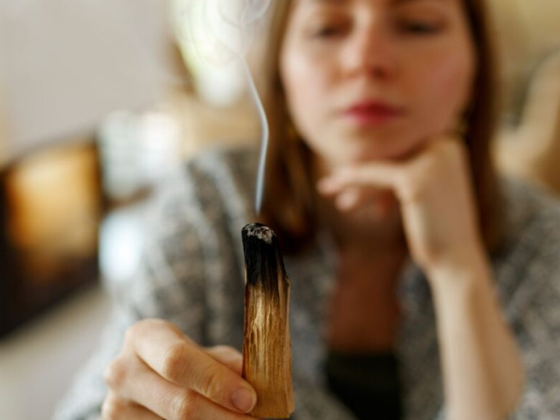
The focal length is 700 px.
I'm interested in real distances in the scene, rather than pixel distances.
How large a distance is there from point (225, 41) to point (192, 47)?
6cm

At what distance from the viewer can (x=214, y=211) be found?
873 mm

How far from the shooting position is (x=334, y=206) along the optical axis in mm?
896

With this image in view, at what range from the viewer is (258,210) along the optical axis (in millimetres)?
423

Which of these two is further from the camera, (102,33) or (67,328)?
(67,328)

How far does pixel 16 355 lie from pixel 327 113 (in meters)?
1.15

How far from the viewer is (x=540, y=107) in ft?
9.41

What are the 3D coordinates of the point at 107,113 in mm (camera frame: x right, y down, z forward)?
(-397, -223, 1595)

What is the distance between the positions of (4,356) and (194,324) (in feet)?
2.90

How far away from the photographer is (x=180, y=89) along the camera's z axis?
8.13 ft

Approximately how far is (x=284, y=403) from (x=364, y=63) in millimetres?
333

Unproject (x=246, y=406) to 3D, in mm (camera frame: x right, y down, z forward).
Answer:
(-18, 105, 369)

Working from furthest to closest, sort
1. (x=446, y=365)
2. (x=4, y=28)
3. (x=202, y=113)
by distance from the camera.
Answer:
(x=202, y=113), (x=4, y=28), (x=446, y=365)

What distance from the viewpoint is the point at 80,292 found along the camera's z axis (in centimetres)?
185

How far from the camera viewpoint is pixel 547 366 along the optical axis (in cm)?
83

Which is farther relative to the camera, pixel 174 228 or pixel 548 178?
pixel 548 178

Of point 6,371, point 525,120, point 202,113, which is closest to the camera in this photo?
point 6,371

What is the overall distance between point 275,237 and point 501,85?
2.72 feet

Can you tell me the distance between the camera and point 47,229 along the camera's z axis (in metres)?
1.67

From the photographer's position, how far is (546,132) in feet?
9.05

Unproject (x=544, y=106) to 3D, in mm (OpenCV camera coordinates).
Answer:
(1050, -410, 2824)

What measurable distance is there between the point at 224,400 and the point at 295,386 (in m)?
0.46

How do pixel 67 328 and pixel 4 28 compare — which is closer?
pixel 4 28
